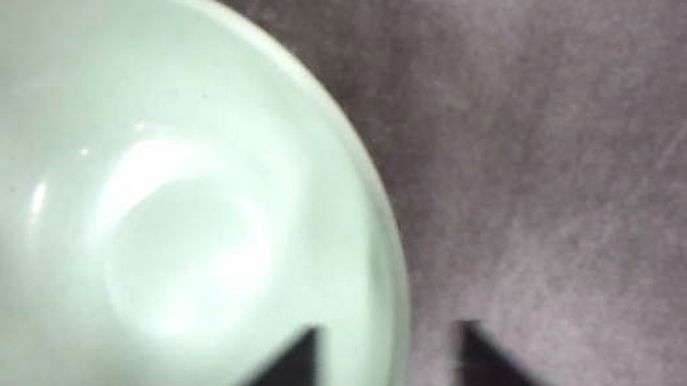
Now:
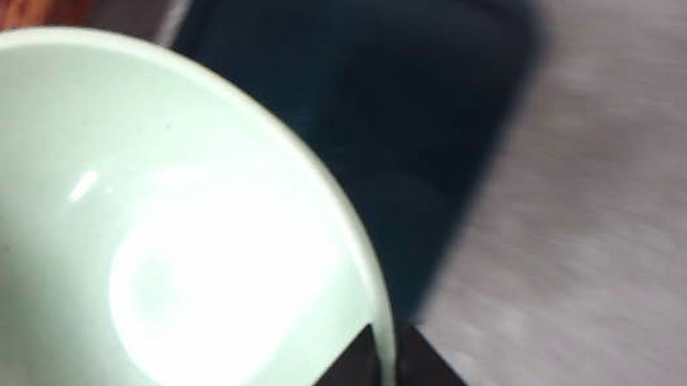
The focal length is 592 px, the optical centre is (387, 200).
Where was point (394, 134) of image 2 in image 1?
out of view
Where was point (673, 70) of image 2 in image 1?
out of view
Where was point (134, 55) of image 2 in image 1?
moved
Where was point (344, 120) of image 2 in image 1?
out of view
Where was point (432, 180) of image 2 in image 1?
out of view
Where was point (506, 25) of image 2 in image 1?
out of view
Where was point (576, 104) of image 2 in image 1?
out of view
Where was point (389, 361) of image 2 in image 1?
on the gripper
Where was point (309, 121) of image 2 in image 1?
out of view
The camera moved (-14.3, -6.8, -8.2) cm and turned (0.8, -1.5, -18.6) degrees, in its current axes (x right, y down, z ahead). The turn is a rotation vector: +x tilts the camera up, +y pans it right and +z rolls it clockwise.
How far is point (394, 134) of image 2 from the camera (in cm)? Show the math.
Same point in image 1: out of view, so can't triangulate
Depth by eye ≈ 26.8 cm
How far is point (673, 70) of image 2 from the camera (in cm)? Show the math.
Same point in image 1: out of view, so can't triangulate
Depth by eye ≈ 25.3 cm
